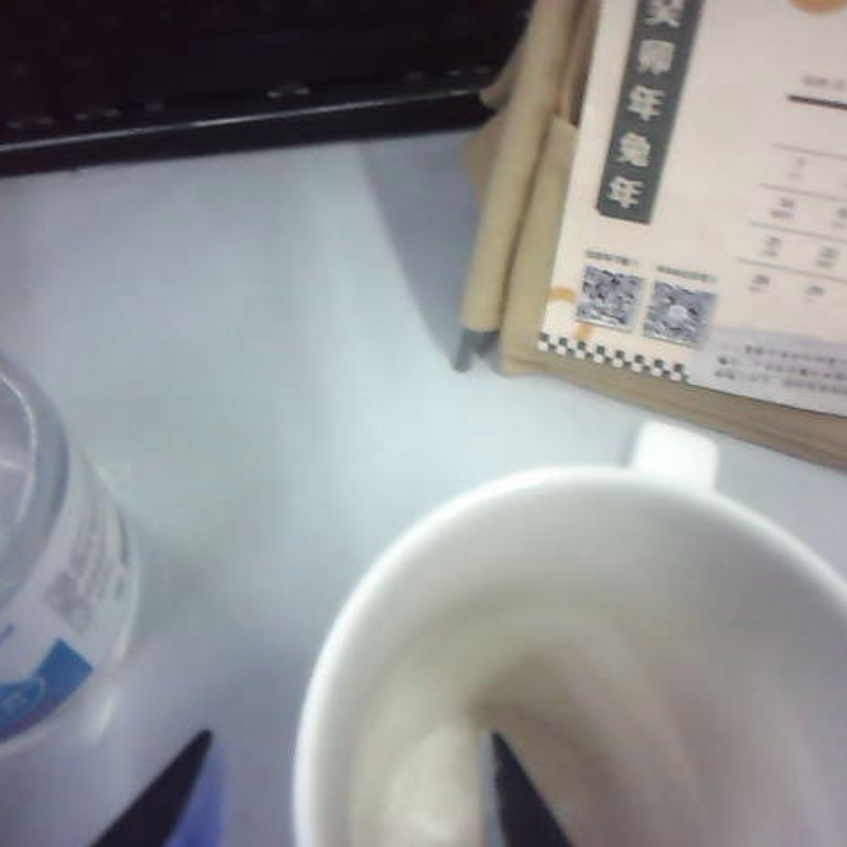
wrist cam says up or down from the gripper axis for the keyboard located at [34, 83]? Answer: Up.
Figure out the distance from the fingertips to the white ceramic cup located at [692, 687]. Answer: 81mm.
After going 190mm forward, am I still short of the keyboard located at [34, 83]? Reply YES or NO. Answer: YES.
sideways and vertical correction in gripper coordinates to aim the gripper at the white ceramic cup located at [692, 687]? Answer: 58mm to the right, 36mm down.
